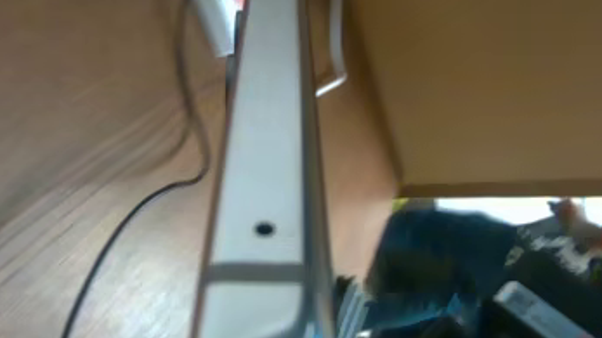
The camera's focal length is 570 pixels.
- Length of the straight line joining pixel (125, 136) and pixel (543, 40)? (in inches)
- about 25.0 in
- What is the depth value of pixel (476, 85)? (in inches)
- about 35.2 in
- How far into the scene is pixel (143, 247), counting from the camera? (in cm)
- about 43.7 cm
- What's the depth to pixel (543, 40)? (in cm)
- about 81.5 cm
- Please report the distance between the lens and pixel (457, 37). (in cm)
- about 86.5 cm
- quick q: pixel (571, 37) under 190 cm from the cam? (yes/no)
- yes
